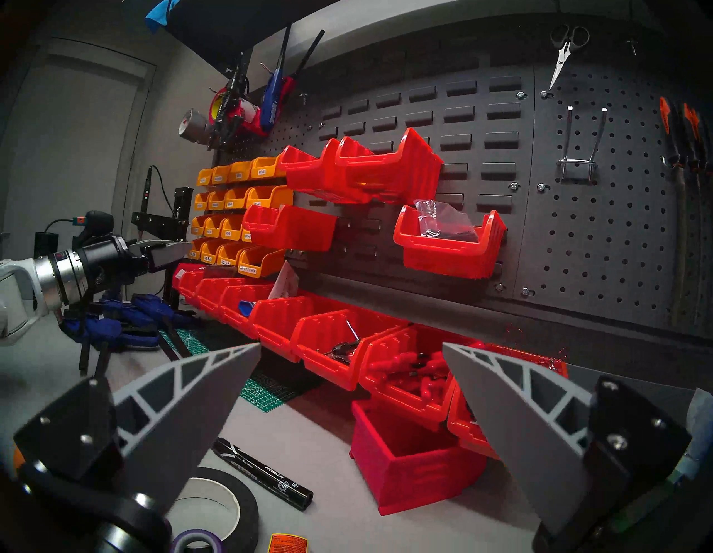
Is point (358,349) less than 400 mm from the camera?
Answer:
Yes
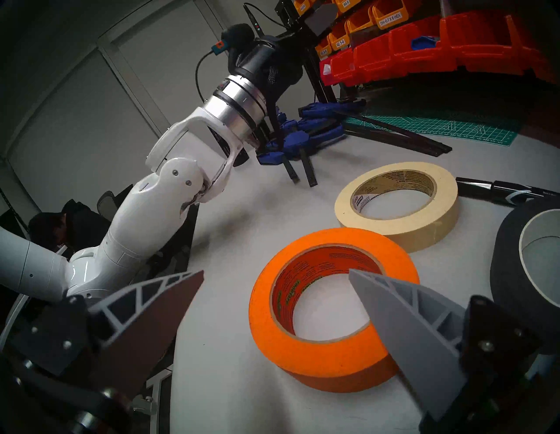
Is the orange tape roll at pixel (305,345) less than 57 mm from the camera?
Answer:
No
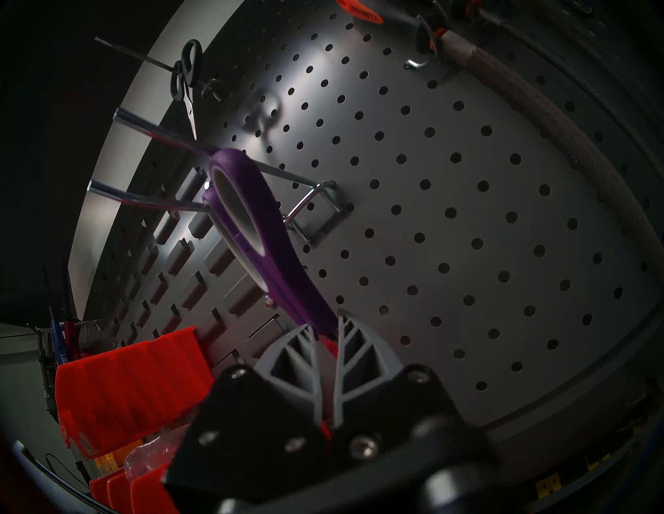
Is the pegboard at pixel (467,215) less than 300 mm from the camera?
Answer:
Yes
